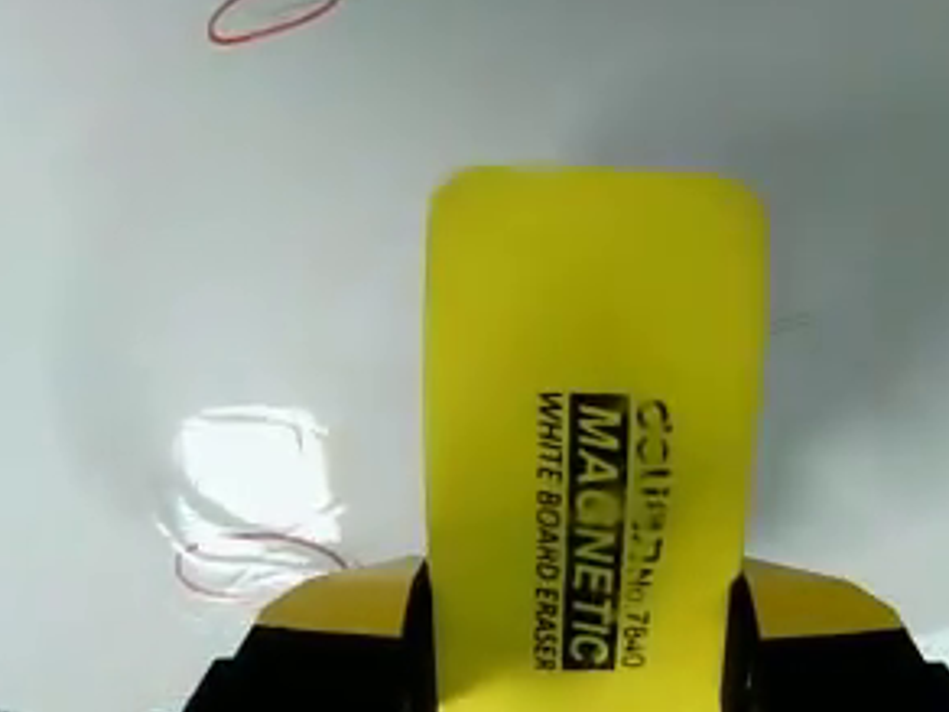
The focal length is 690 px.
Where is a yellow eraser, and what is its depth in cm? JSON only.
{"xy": [596, 297], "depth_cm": 8.7}
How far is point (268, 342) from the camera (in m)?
0.163
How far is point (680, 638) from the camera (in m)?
0.085
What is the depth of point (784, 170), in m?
0.167
